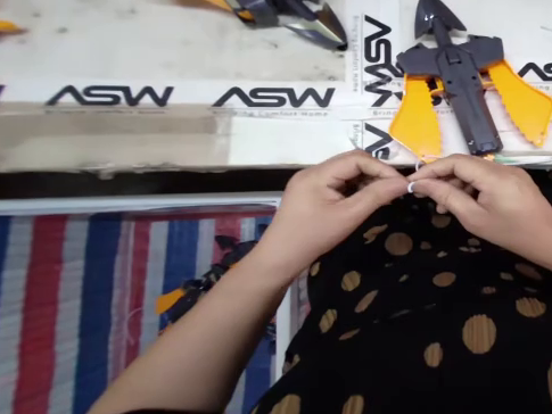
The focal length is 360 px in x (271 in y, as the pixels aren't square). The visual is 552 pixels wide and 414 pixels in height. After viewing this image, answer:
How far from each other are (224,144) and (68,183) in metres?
1.360

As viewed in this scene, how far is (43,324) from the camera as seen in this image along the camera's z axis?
4.220 feet

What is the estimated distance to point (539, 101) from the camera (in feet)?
0.834

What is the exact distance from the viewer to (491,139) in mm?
266

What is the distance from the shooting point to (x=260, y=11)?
355 millimetres

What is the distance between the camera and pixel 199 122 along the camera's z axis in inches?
16.49

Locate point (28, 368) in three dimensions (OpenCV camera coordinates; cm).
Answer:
(-48.4, 47.3, 125.5)

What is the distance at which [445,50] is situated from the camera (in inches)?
11.06

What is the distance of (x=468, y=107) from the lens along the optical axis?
274 millimetres

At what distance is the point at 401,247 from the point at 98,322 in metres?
1.148

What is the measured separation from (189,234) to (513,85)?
1206mm

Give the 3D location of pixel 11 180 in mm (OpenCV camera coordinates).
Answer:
(-712, -127, 1638)

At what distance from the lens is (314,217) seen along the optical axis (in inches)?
11.00

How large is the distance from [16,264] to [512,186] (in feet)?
4.011

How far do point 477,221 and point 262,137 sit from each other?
0.793ft

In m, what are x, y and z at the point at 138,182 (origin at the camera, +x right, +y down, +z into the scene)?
(-0.394, -0.119, 1.546)

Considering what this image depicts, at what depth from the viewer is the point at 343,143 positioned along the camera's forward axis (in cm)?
35.6

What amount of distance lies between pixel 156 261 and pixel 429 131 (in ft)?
4.130
